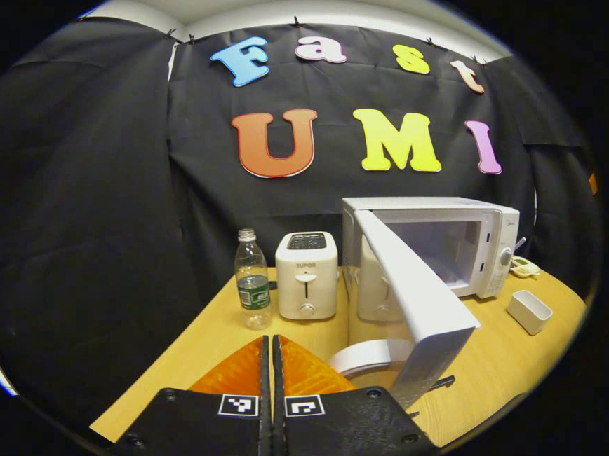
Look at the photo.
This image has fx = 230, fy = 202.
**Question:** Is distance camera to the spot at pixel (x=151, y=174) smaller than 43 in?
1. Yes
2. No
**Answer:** 1

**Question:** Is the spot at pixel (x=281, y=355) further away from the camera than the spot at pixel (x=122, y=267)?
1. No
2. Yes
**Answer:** 1

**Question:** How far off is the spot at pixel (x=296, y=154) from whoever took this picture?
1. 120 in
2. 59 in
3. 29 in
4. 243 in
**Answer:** 3

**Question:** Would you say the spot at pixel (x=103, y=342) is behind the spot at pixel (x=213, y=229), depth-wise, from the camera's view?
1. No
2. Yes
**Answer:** 1

